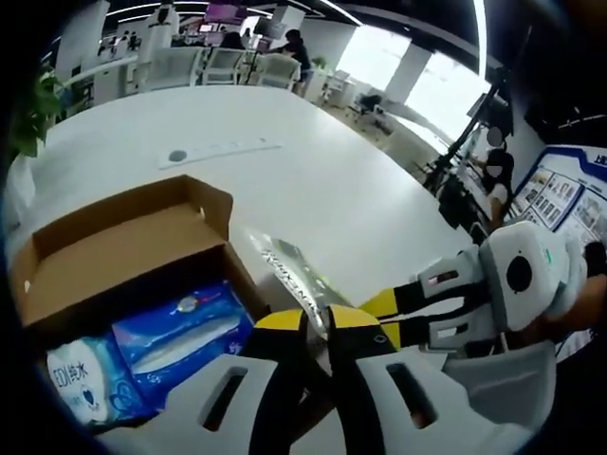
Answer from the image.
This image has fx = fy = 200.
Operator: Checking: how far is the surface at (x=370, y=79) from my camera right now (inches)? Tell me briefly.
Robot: About 161.8 inches.
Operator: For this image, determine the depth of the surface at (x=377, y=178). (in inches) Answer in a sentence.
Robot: Its depth is about 21.3 inches.
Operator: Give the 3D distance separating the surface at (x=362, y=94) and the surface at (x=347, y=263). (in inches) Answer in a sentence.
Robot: The distance is about 188.2 inches.
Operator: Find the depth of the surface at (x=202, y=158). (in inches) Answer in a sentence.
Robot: That's 13.4 inches.
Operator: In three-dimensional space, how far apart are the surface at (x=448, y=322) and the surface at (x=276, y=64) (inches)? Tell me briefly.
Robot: 120.9 inches or so.
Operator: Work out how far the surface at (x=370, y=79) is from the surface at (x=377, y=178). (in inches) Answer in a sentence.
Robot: The distance is about 203.8 inches.
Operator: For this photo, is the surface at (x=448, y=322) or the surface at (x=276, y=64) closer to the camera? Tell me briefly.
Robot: Looks like the surface at (x=448, y=322).
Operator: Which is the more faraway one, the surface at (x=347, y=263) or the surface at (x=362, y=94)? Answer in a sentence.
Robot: I think the surface at (x=362, y=94).
